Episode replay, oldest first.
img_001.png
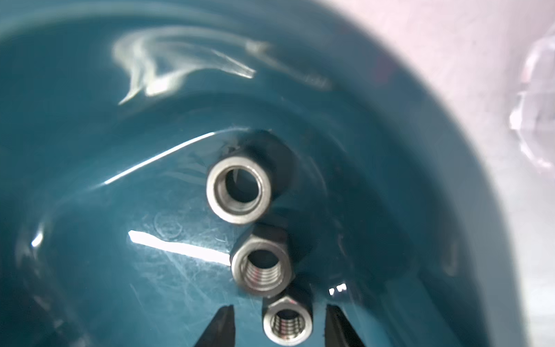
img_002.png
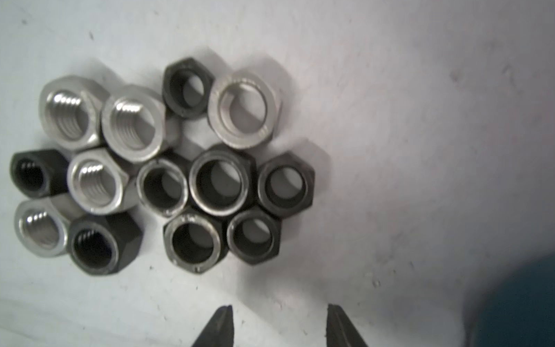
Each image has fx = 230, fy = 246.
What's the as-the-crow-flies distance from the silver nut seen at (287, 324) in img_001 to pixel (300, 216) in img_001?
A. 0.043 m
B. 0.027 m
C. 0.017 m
A

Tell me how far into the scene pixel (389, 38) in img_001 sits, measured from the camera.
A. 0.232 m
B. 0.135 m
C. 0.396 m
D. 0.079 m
D

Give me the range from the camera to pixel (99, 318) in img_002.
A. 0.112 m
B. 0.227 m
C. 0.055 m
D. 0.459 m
A

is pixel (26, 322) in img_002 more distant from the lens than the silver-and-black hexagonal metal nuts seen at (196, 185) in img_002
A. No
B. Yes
B

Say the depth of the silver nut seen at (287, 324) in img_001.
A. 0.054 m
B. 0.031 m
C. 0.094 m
C

